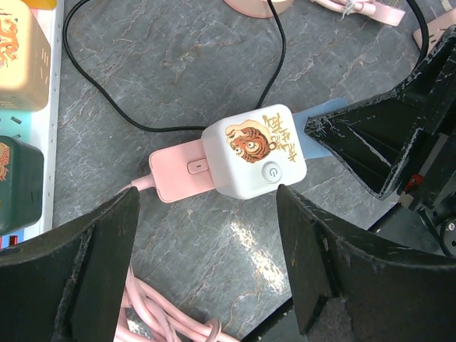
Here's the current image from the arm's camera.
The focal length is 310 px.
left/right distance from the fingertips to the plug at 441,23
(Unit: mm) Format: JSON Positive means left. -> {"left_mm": -254}
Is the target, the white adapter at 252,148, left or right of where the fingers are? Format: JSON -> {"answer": "right"}
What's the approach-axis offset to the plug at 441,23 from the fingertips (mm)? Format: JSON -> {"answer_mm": 241}
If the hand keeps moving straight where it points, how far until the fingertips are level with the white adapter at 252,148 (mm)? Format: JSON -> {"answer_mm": 53}
